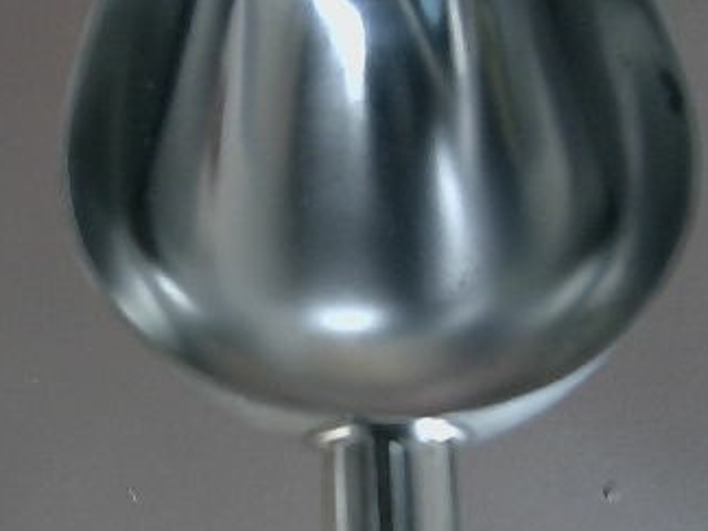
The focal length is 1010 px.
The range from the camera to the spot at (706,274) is 0.407 m.
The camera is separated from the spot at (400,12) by 0.119 m.
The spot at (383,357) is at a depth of 0.117 m.
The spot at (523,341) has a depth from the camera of 0.123 m.
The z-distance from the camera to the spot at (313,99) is 0.118 m.
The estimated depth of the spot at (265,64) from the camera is 0.120 m.
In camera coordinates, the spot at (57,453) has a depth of 0.382 m.
